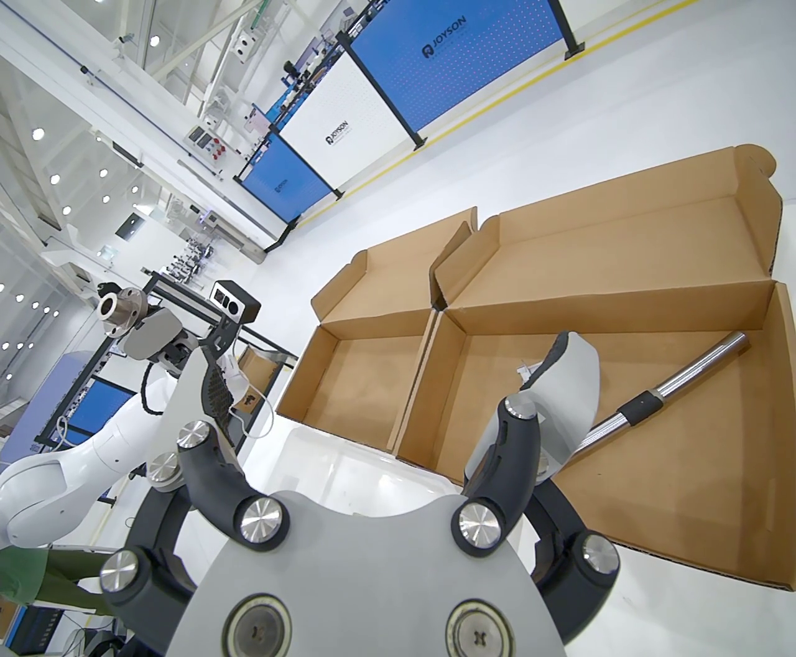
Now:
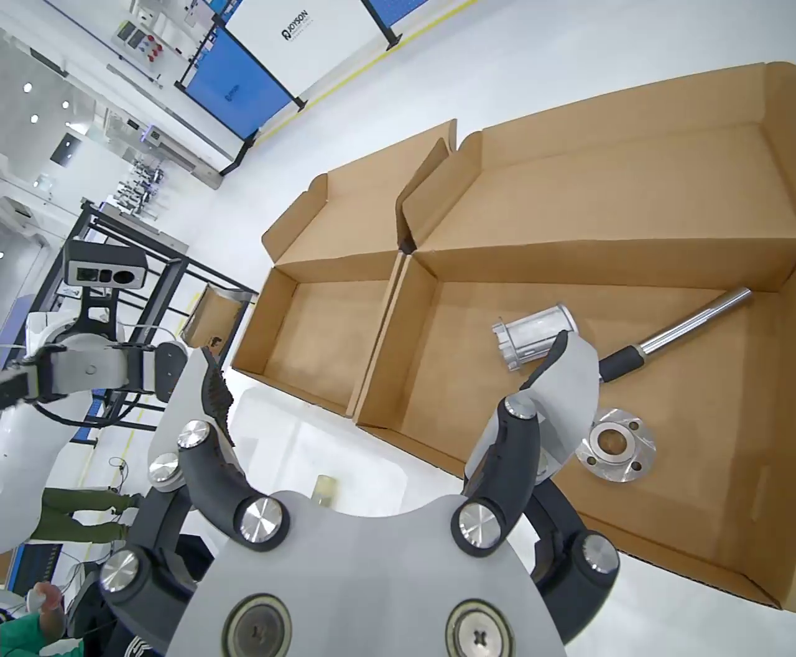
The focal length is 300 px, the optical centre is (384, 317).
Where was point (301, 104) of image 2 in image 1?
[339, 195]
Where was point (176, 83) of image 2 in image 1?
[235, 177]
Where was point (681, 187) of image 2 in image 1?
[665, 250]
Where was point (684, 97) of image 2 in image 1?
[665, 181]
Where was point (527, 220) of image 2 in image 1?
[541, 281]
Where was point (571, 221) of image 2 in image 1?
[577, 280]
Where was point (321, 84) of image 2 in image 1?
[357, 178]
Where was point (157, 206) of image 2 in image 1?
[204, 277]
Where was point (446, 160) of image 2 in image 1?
[470, 237]
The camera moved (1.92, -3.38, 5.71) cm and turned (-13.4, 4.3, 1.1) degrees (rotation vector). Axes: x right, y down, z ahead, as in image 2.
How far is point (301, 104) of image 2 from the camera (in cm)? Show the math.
In image 1: (339, 195)
Lens distortion: small
Without the rotation = (339, 195) rotated by (13.4, -4.3, -1.1) degrees = (304, 101)
Disparity in x = 304 - 301 = 3 px, too small to triangulate
Estimated depth ≈ 320.0 cm
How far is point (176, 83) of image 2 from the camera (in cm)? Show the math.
In image 1: (235, 177)
Lens distortion: too large to triangulate
Estimated depth ≈ 314.3 cm
